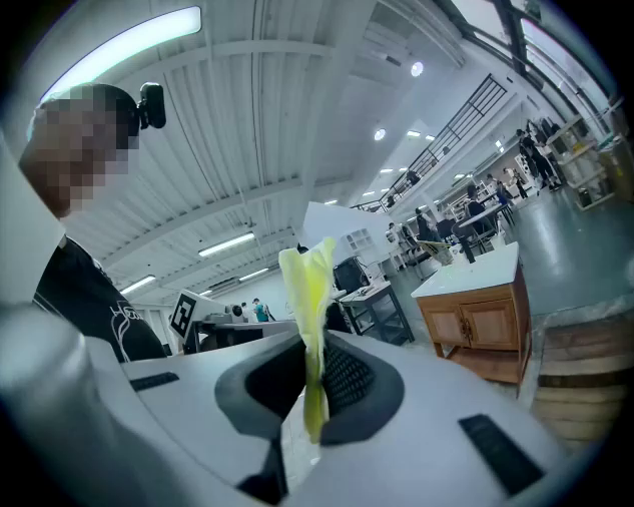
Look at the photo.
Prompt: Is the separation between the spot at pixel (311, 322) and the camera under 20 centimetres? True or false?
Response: True

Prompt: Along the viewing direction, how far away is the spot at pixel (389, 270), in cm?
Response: Roughly 456.1 centimetres

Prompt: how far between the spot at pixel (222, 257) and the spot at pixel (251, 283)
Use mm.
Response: Roughly 1459 millimetres

